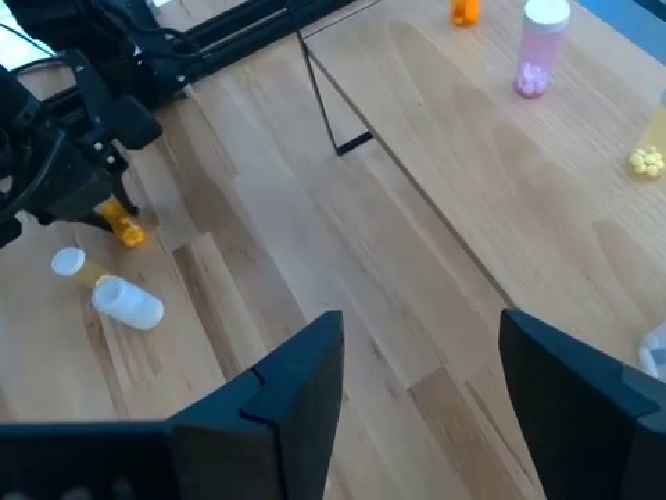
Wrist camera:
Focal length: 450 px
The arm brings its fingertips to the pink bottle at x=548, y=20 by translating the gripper 8 centimeters to the right, 9 centimeters up and 20 centimeters forward.
